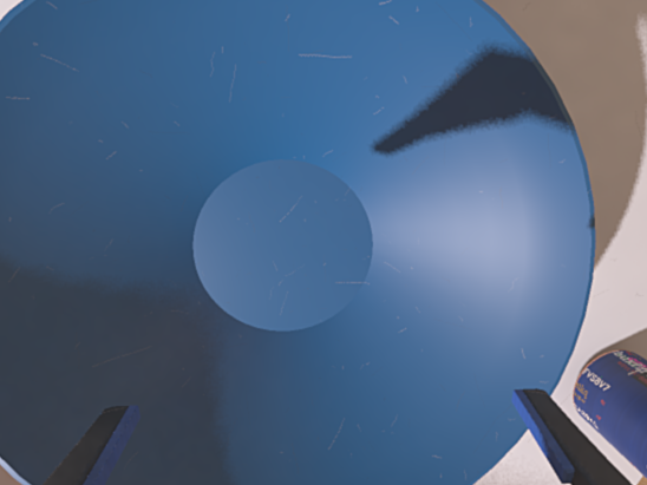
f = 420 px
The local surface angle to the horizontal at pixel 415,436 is 46°.
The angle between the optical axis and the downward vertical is 16°.
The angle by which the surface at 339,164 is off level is 39°.
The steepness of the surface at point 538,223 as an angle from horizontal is 49°.
